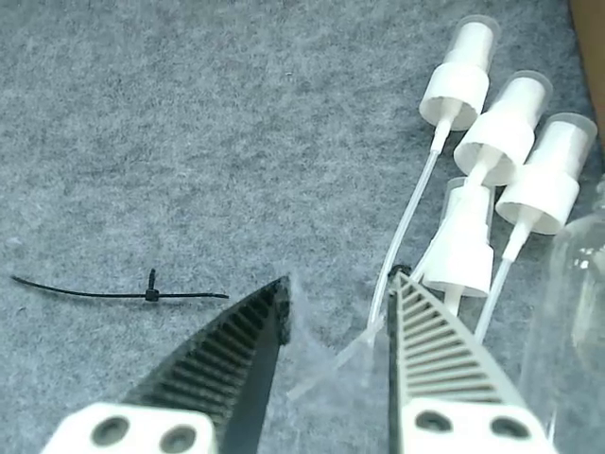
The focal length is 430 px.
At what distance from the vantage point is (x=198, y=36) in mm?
212

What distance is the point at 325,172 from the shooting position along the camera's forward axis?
0.184 metres

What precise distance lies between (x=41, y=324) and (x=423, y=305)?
0.576 feet

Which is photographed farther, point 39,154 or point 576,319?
point 39,154

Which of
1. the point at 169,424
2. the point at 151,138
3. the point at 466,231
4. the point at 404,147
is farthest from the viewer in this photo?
the point at 151,138

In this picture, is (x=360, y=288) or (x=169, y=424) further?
(x=360, y=288)

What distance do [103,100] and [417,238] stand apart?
16.8cm

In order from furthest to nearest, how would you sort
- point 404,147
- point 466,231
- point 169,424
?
point 404,147 > point 466,231 > point 169,424

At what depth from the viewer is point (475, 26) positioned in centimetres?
16.8

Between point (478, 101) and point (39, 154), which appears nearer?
point (478, 101)

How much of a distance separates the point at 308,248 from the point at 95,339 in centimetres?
10.3

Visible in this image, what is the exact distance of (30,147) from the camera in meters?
0.219

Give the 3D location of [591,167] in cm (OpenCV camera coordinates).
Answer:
(11.0, -2.3, 16.3)

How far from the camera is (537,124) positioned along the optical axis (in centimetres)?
17.1

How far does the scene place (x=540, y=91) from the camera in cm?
16.0

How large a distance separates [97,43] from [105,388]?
17.1 centimetres

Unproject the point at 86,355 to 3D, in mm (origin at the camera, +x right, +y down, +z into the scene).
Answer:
(-95, 56, 189)

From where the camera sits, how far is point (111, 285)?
0.636 feet

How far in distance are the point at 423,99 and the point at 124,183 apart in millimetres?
140

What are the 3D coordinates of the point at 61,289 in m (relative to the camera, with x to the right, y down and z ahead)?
(-0.110, 0.029, 0.196)

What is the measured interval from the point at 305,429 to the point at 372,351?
39 millimetres

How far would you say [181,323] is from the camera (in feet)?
0.600

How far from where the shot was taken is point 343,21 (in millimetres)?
197
